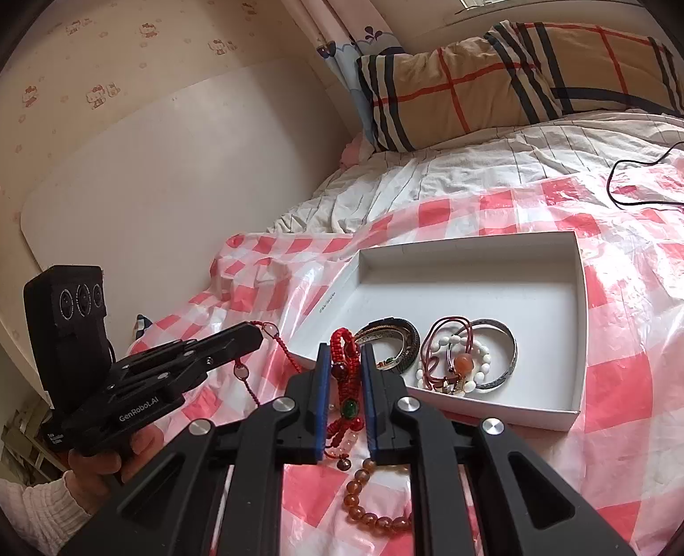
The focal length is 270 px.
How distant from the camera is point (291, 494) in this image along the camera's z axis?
16.8cm

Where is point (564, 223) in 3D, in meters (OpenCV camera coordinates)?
(0.282, -0.072, 0.256)

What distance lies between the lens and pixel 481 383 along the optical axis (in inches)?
7.06

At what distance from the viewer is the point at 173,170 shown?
690 mm

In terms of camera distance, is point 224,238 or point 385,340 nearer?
point 385,340

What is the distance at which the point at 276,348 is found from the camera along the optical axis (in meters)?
0.328

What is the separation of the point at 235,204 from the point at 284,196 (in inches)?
7.72

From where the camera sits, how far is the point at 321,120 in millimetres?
1075

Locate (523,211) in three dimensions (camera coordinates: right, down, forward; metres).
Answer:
(0.262, -0.098, 0.322)

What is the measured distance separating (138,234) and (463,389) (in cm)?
84.9

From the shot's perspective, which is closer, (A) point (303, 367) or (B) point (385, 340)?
(B) point (385, 340)

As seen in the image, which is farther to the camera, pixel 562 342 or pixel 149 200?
pixel 149 200

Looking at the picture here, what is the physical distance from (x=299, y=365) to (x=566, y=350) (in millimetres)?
277

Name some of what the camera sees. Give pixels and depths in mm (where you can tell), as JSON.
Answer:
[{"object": "amber bead bracelet", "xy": [366, 503]}, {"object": "green bead", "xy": [349, 409], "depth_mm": 109}, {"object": "wall", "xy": [130, 67]}]

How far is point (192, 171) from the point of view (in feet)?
2.409

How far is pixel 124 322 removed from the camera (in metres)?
0.595

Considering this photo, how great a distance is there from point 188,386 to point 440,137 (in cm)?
87.9

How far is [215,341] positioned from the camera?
156mm
